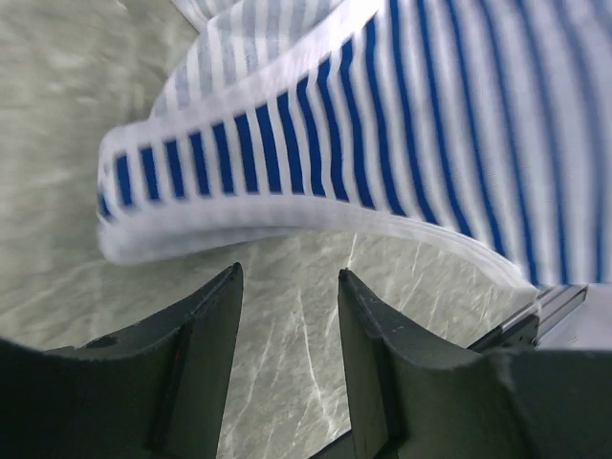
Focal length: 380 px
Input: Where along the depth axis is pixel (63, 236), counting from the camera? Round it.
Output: 16 cm
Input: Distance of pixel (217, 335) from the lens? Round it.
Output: 11 cm
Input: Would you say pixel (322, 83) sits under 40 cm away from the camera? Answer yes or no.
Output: yes
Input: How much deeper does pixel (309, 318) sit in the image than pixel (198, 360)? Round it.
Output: 16 cm
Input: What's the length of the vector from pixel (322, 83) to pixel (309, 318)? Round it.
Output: 15 cm
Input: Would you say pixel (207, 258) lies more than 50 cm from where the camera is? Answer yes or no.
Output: no
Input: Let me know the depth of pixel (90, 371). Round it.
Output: 5 cm
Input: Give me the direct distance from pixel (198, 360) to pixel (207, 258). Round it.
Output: 11 cm
